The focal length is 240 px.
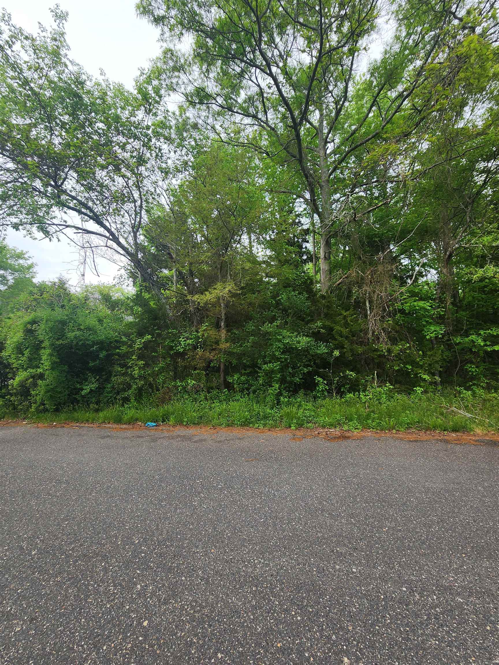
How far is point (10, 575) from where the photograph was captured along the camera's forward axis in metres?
1.65

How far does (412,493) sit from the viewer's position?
234cm

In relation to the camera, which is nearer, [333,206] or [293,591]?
[293,591]

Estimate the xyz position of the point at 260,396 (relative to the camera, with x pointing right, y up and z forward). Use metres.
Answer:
(0.26, -1.54, 5.71)

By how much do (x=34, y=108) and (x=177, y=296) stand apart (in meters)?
7.94

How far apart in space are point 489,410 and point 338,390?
2.73 meters

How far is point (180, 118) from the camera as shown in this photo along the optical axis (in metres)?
9.48

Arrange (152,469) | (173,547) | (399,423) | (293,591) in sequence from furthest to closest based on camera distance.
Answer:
1. (399,423)
2. (152,469)
3. (173,547)
4. (293,591)

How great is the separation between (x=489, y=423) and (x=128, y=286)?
12.5 meters

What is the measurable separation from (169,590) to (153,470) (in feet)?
5.48

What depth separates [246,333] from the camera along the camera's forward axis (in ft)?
20.9

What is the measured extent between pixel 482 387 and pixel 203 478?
7115mm

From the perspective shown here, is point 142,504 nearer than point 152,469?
Yes

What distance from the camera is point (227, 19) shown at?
582cm

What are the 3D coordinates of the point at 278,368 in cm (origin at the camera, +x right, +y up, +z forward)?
(72, -89, 591)

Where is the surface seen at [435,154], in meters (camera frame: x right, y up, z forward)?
(4.40, 4.22, 5.66)

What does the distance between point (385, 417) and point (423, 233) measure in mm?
6856

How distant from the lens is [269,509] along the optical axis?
7.14ft

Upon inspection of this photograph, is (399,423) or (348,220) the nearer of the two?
(399,423)

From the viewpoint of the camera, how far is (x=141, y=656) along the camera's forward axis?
1164mm

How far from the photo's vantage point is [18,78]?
7.66 m

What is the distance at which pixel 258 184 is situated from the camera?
29.7ft

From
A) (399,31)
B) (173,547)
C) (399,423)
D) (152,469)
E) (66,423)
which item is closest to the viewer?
(173,547)
